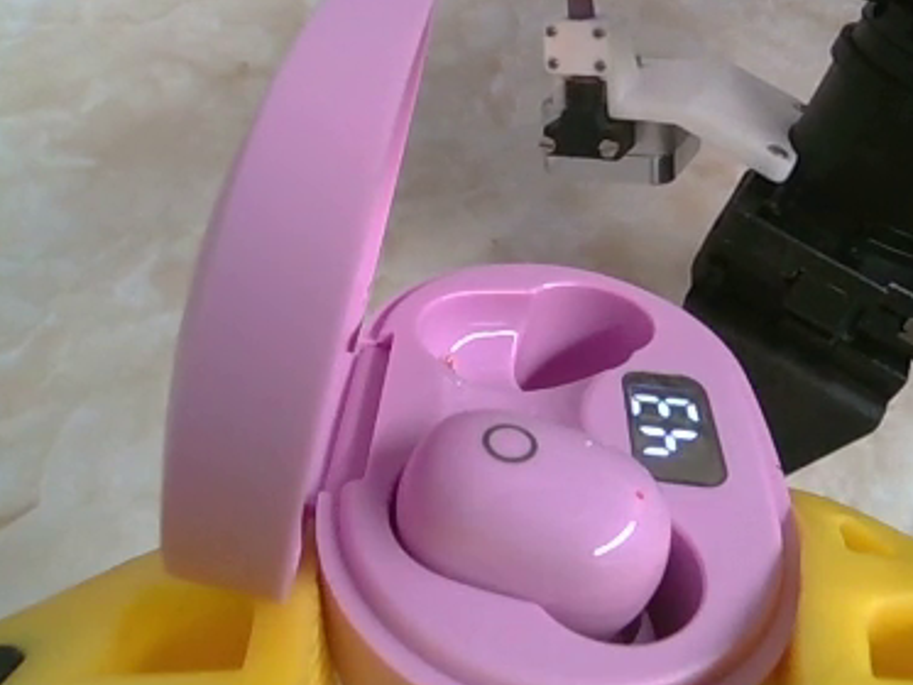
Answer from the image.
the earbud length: 2.0 cm.
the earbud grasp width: 1.4 cm.
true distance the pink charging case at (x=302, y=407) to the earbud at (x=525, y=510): 1.9 cm.
